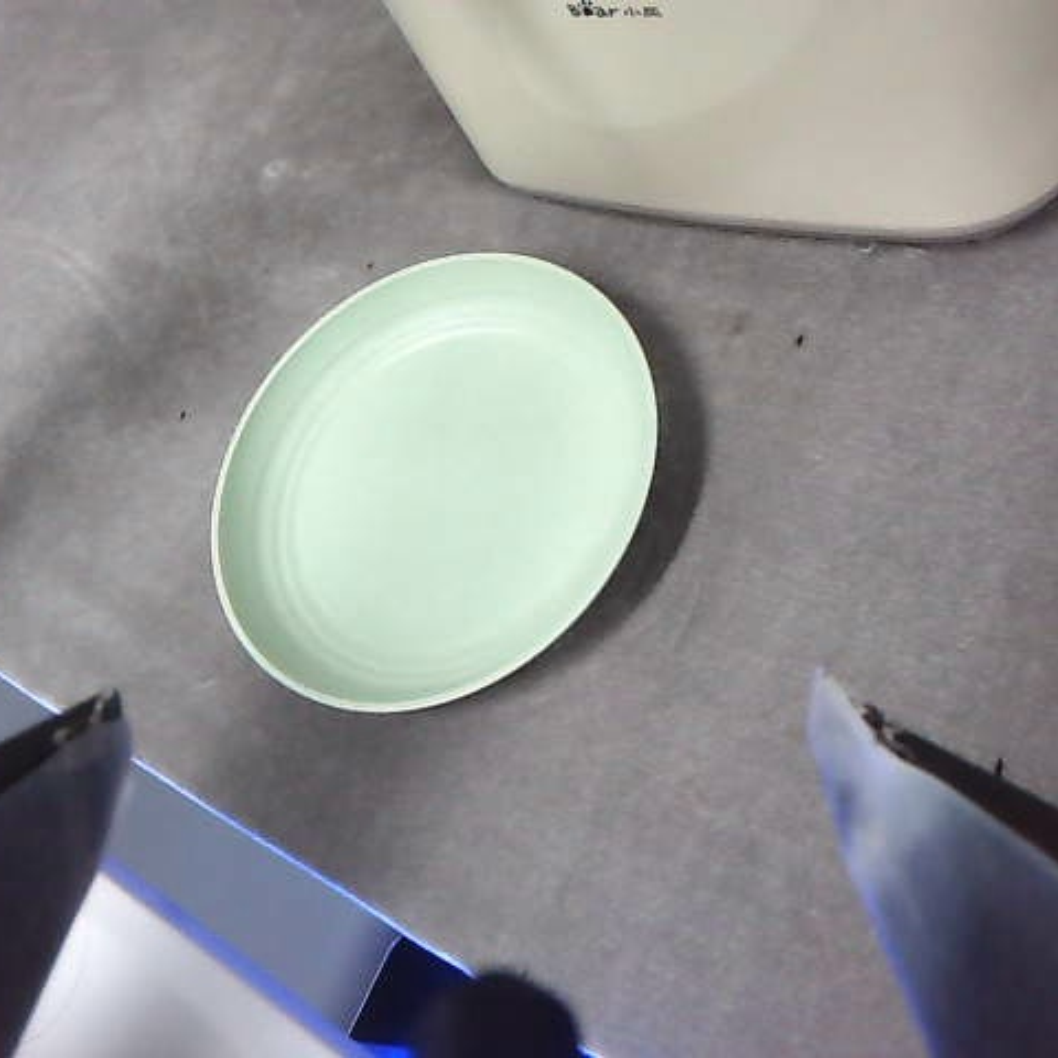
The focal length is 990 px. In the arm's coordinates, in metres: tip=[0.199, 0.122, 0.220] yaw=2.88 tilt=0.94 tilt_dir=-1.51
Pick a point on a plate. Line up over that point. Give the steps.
Plate: at (441, 474)
Spot straight below the gripper: (744, 918)
Gap right in the picture ≈ -0.100 m
Gap up in the picture ≈ 0.173 m
Picture right, in the arm's axes = (cos(yaw), sin(yaw)) = (cos(2.88), sin(2.88)) = (-0.966, 0.259)
Picture up, in the arm's axes = (-sin(yaw), cos(yaw)) = (-0.259, -0.966)
Move = gap right * picture right + gap up * picture up = -0.100 * (-0.966, 0.259) + 0.173 * (-0.259, -0.966) = (0.052, -0.193) m
Goal = tip + move = (0.199, 0.122) + (0.052, -0.193) = (0.251, -0.071) m
Distance to move = sqrt(0.052^2 + (-0.193)^2) = 0.200 m
Lined up before the move (within 0.02 m)? 0.200 >= 0.02, so no
